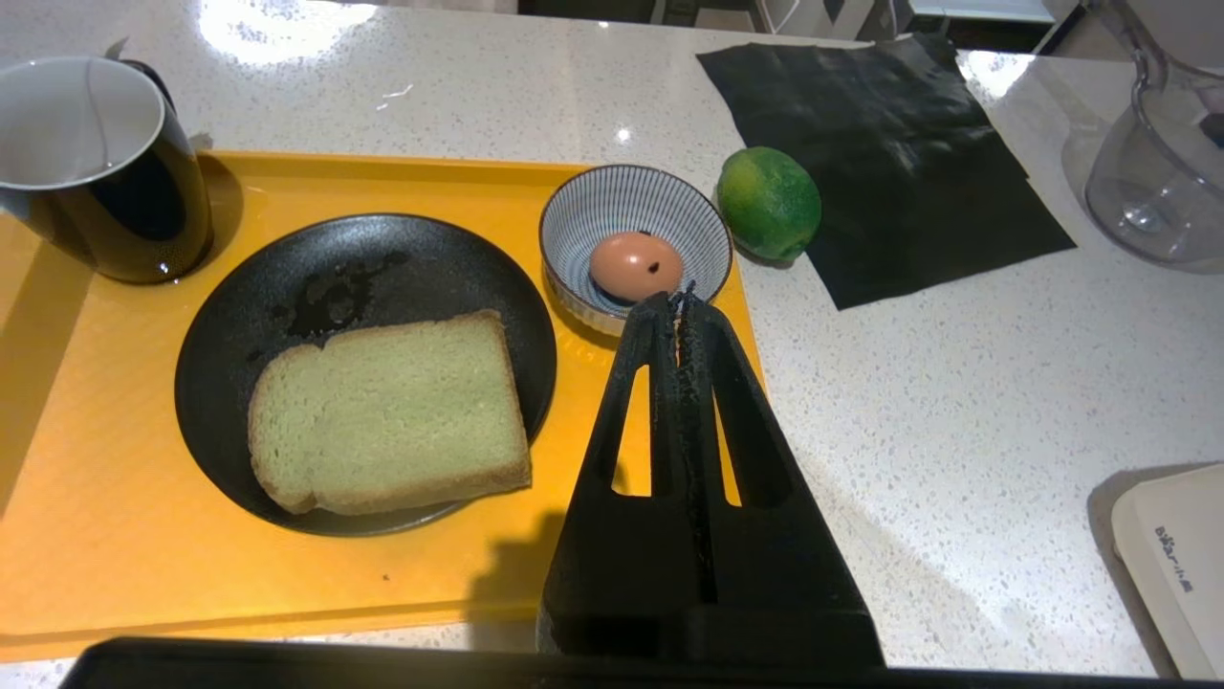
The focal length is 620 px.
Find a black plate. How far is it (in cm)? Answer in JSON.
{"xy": [363, 271], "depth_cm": 38.4}
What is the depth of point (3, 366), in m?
0.31
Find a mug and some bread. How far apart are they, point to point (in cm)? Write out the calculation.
Mug: at (61, 161), depth: about 33.1 cm
Bread: at (384, 419), depth: about 31.7 cm
Difference across the image: about 22.8 cm
Depth difference = 33.1 - 31.7 = 1.4 cm
Straight-line distance = sqrt(difference across the image^2 + depth difference^2) = sqrt(22.8^2 + 1.4^2) = 22.8 cm
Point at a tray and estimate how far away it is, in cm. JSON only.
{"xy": [138, 556], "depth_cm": 29.6}
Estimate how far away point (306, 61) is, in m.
0.47
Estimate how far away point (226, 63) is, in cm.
46.1
